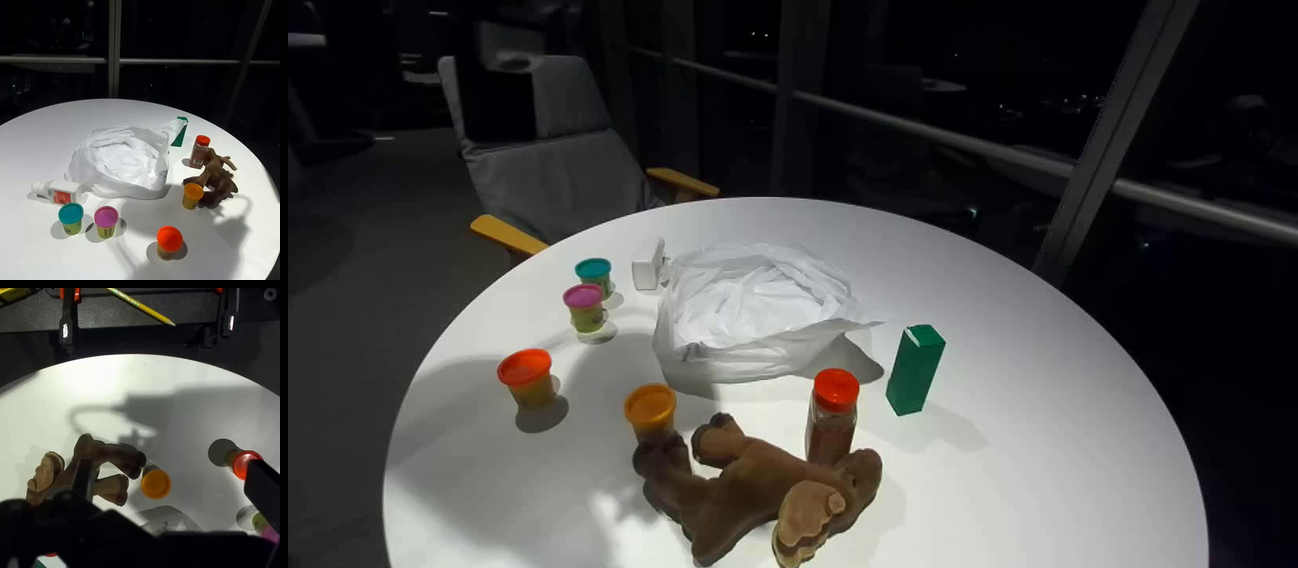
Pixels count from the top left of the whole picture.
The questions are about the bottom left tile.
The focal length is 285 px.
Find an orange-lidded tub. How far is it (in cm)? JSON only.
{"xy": [156, 484], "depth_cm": 47.2}
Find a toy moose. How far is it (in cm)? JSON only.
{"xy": [95, 452], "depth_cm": 47.4}
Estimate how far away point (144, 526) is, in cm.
54.3
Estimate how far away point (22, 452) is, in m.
0.53
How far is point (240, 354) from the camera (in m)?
1.16
